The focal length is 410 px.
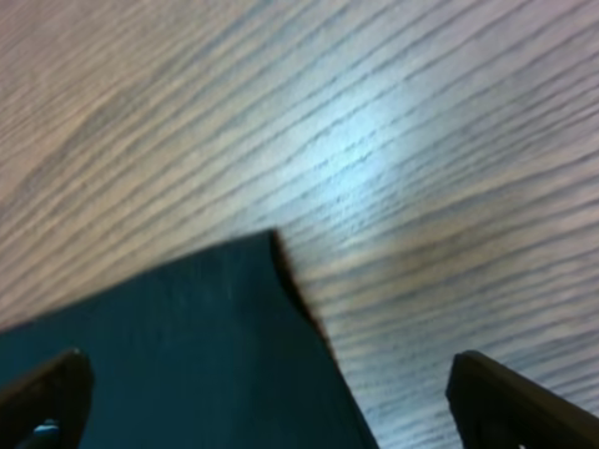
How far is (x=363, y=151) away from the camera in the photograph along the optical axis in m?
0.18

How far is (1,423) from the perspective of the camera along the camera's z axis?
0.201 feet

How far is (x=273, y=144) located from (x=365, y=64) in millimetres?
52

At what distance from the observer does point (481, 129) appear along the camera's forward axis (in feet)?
0.56

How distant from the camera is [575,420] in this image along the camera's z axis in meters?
0.06

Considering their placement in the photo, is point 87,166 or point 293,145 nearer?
point 293,145

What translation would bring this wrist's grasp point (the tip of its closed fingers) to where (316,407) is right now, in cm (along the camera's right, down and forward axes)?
(1.5, 5.2, 9.8)

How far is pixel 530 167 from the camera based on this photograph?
0.548ft

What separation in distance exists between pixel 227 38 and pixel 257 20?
1.6cm

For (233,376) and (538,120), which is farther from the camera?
(233,376)

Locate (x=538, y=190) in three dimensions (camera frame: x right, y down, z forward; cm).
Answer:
(9.5, -1.4, 16.7)

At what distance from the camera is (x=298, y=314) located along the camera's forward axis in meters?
0.19

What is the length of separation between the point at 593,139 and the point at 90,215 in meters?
0.23

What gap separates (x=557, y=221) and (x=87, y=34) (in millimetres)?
238

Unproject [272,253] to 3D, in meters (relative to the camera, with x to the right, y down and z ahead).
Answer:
(-0.013, 0.014, 0.192)

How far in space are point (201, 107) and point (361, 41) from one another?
0.08m

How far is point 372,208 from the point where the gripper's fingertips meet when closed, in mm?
103

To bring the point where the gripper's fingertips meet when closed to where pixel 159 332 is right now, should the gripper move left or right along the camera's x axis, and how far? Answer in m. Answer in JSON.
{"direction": "left", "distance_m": 0.067}

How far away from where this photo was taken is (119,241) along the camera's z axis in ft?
0.69

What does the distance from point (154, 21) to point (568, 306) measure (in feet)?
0.74

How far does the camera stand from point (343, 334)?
0.616 ft

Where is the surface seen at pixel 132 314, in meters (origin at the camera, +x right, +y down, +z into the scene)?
(-0.089, 0.048, 0.211)

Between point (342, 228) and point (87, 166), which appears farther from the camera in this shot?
point (87, 166)

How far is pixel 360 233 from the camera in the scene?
0.18 metres

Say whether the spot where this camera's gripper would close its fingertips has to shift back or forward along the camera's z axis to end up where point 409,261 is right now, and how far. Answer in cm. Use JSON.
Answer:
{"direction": "forward", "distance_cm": 8.5}
